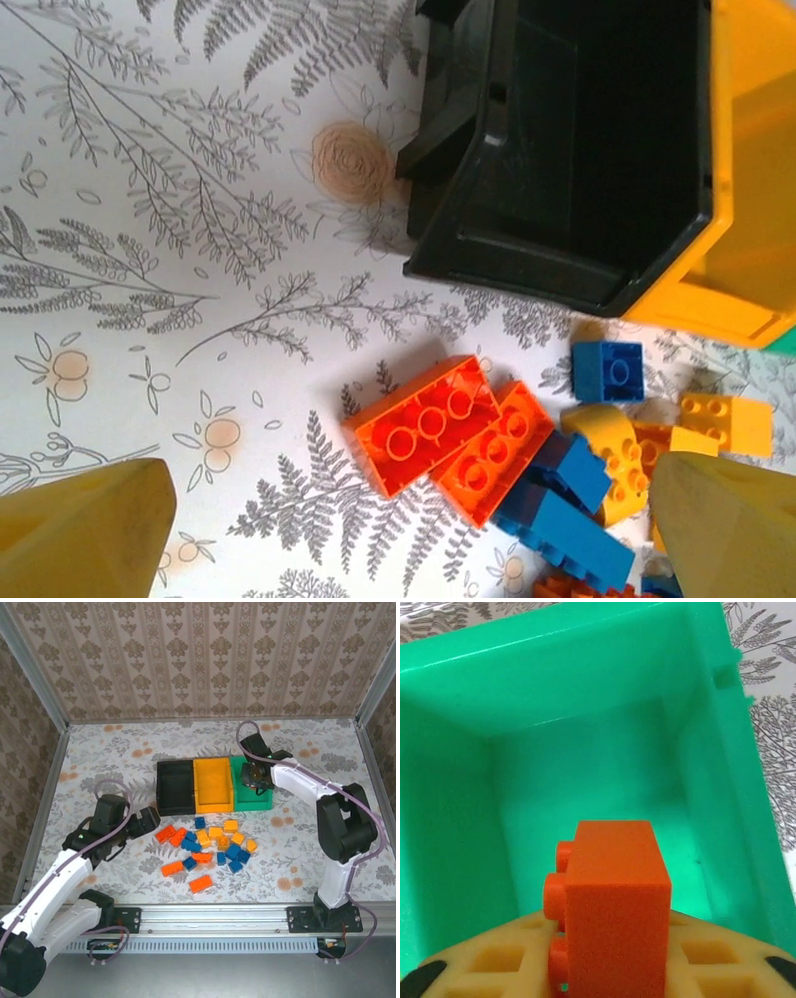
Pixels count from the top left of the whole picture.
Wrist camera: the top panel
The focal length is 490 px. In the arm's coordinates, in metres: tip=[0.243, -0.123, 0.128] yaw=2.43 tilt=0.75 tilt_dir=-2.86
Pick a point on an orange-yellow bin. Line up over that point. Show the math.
Orange-yellow bin: pixel (747, 249)
Going straight down, the gripper lands at: (280, 424)
Gap right in the image ≈ 0.280 m
Gap up in the image ≈ 0.093 m
Image right, in the arm's axes = (cos(yaw), sin(yaw)) = (cos(2.43), sin(2.43)) = (-0.757, 0.653)
Image up, in the arm's axes = (-sin(yaw), cos(yaw)) = (-0.653, -0.757)
Move = gap right * image right + gap up * image up = 0.280 * (-0.757, 0.653) + 0.093 * (-0.653, -0.757) = (-0.273, 0.112) m
New position = tip + move = (0.243, -0.123) + (-0.273, 0.112) = (-0.030, -0.011) m
Length of the move = sqrt((-0.273)^2 + 0.112^2) = 0.295 m
Lined up already (within 0.02 m)? 0.295 >= 0.02, so no
